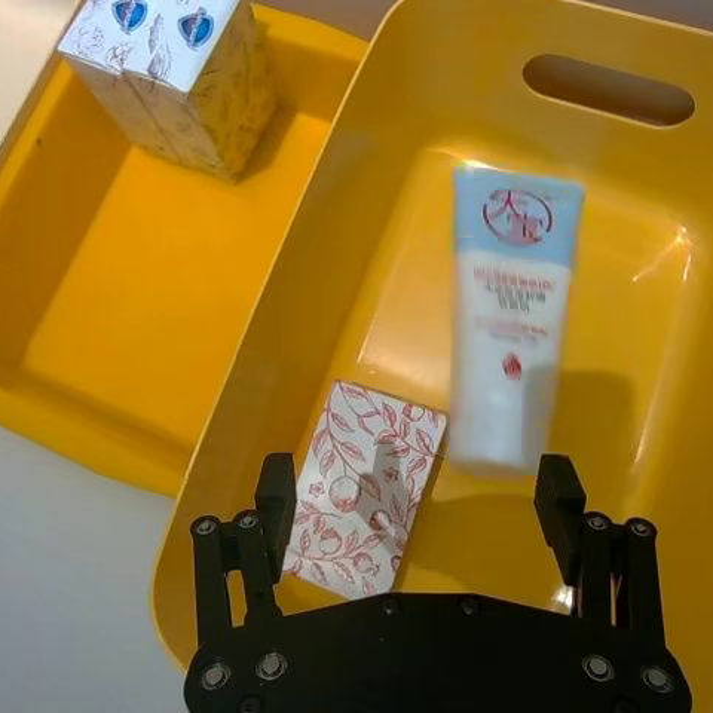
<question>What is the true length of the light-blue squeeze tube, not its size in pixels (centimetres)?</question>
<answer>14.0</answer>
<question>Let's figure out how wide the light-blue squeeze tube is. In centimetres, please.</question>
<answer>5.1</answer>
